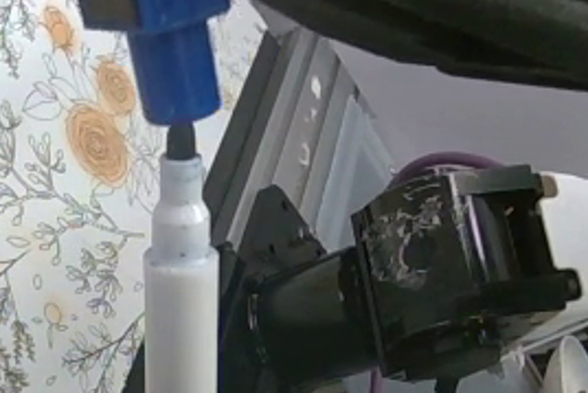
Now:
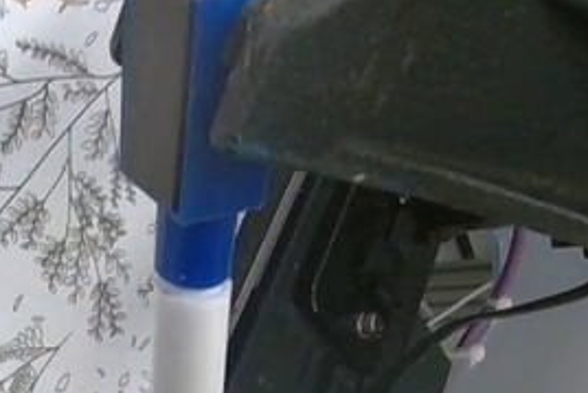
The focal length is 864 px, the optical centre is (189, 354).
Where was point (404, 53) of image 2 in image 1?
moved
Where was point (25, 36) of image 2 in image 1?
out of view
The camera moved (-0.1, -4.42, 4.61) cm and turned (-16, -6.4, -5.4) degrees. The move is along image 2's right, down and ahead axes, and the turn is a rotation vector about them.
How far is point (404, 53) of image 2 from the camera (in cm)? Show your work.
Match in image 1: it moved, so can't triangulate
Depth ~ 8.1 cm
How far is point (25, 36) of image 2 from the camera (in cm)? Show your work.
Match in image 1: out of view, so can't triangulate
Depth ~ 24.2 cm
